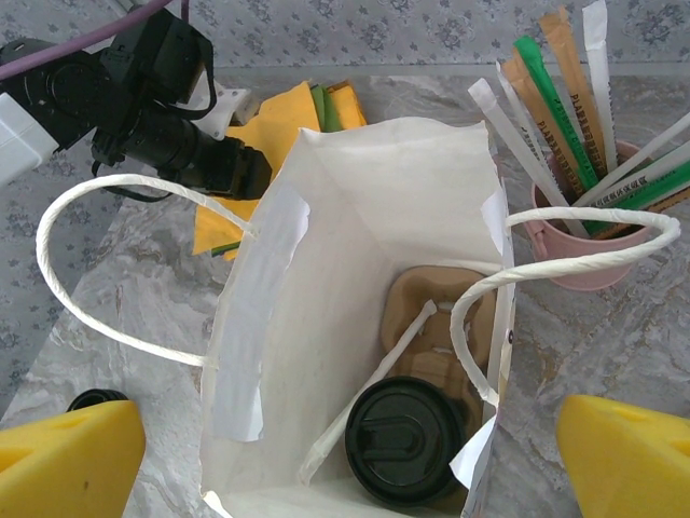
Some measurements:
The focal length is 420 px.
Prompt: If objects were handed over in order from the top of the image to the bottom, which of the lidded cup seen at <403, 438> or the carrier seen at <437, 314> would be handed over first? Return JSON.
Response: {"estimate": "the carrier"}

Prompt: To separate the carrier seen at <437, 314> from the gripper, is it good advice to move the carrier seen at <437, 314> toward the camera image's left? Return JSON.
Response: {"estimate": "no"}

